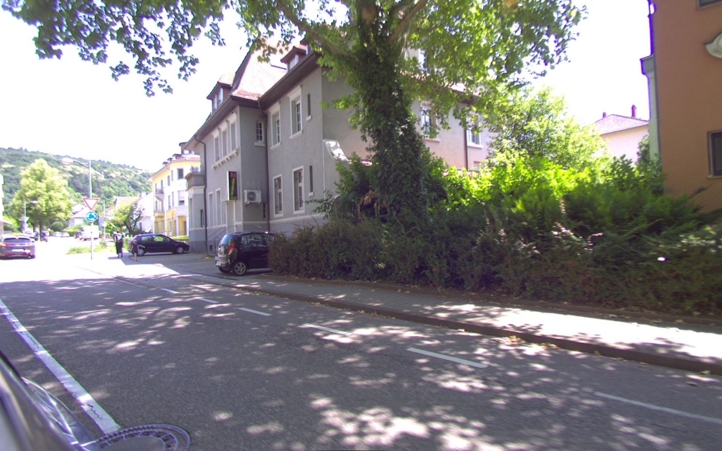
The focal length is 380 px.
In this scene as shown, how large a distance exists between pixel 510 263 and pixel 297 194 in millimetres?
13280

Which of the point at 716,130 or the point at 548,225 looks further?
the point at 716,130

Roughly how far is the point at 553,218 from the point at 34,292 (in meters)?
12.8

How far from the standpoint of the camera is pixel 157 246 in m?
25.8

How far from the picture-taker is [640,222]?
6.88 metres

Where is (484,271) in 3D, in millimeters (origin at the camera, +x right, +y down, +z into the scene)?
(2512, 899, 7271)

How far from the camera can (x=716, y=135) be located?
7542mm

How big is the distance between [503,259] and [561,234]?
1.07 m

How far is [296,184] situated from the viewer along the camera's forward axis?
61.4 feet

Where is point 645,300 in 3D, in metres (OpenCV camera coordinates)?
(4.37, 1.12, 5.65)

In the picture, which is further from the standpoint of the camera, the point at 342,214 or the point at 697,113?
the point at 342,214

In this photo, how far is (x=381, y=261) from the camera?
9.74 meters

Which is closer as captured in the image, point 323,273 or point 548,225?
point 548,225

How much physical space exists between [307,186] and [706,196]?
13.6 meters

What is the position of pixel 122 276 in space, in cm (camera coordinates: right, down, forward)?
(-868, 188, 1394)

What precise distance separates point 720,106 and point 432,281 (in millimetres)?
6624

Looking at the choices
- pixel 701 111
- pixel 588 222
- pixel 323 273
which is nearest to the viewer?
pixel 588 222

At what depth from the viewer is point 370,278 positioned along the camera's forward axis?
8966 mm

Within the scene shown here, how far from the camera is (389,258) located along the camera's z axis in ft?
32.2

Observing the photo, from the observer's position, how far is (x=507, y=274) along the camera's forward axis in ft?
22.9

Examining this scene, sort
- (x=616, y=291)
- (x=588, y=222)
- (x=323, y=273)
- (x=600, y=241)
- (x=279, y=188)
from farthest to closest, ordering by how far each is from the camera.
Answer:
1. (x=279, y=188)
2. (x=323, y=273)
3. (x=588, y=222)
4. (x=600, y=241)
5. (x=616, y=291)

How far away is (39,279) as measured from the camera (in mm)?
13382

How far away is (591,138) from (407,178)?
10.8 metres
